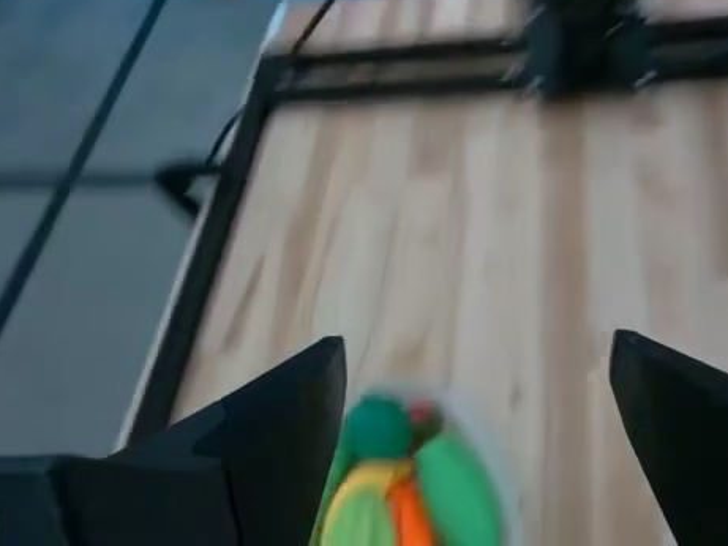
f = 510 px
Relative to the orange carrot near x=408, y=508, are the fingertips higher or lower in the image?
higher
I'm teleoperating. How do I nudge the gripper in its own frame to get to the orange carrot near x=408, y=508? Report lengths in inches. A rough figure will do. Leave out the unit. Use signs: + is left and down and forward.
[+1, +9, +7]
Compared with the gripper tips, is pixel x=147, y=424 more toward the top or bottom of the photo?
bottom
